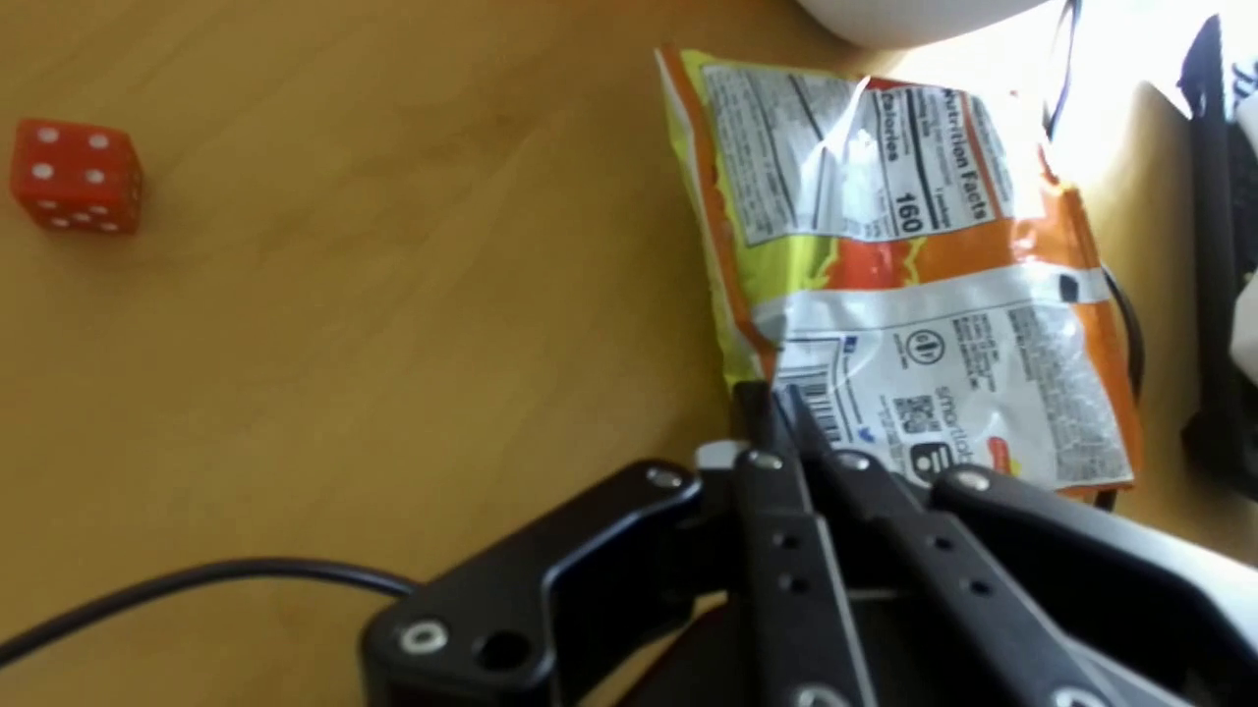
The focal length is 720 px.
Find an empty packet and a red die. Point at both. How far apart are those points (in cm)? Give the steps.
Empty packet: pixel (915, 264), depth ≈ 17.3 cm
Red die: pixel (76, 176), depth ≈ 12.6 cm
Offset in the image plane ≈ 16.5 cm
Depth offset = 17.3 - 12.6 = 4.7 cm
Total distance = √(offset in the image plane² + depth offset²) = √(16.5² + 4.7²) = 17.2 cm
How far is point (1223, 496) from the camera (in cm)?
25.6
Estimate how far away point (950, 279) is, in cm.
17.2
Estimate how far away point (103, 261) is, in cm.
13.6
